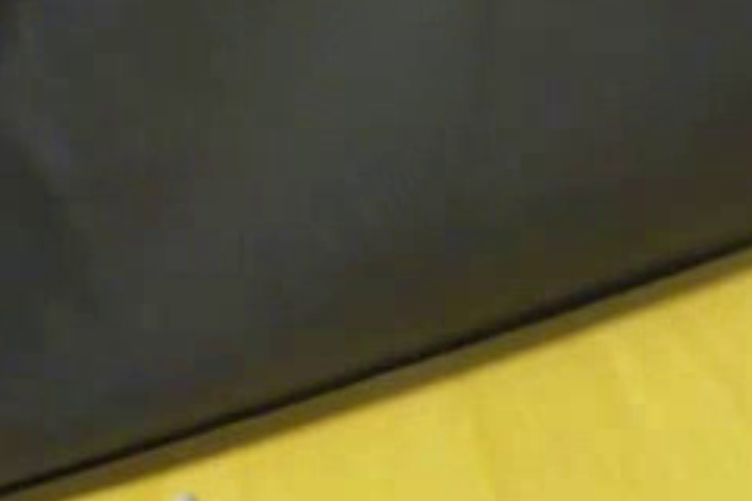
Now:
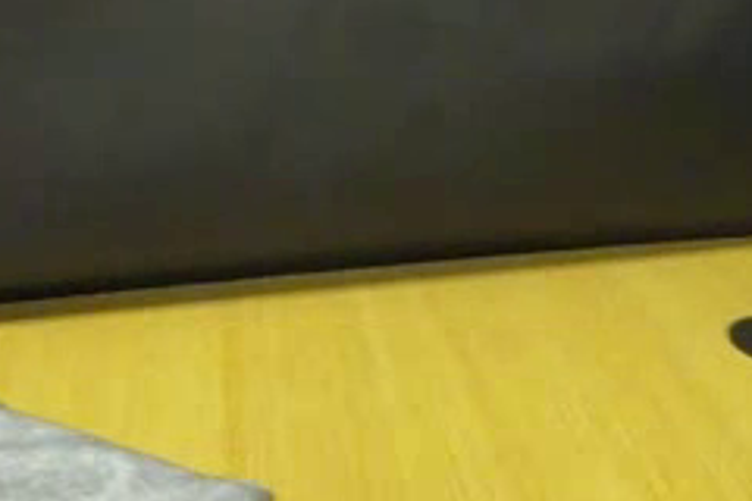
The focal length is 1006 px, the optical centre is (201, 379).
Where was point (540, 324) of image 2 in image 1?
out of view
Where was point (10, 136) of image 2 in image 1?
[191, 256]
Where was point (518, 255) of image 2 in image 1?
out of view
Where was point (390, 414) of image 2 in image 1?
[691, 482]
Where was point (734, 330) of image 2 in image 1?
out of view
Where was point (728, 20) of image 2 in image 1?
out of view
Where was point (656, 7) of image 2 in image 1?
out of view
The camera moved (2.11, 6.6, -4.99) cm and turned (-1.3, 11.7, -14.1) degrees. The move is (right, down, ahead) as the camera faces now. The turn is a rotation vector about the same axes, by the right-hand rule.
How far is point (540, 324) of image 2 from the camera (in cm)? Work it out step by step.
Same point in image 1: out of view, so can't triangulate
Depth by eye ≈ 57.5 cm
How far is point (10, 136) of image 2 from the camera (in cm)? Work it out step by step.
Same point in image 1: (191, 256)
Lens distortion: too large to triangulate
Depth by eye ≈ 59.5 cm
